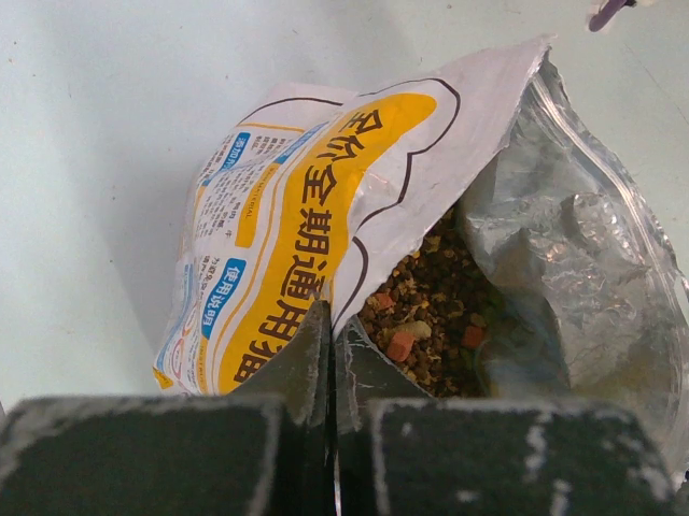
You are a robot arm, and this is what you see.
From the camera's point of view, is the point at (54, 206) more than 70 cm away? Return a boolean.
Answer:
false
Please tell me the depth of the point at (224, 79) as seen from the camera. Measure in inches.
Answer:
Roughly 17.0 in from the viewpoint.
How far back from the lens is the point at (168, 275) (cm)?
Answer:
Close to 42.0 cm.
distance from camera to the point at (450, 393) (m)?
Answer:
The camera is 0.394 m from the point at (450, 393).
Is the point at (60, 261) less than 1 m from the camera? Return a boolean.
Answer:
true
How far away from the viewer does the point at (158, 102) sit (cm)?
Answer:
Roughly 43.4 cm from the viewpoint.
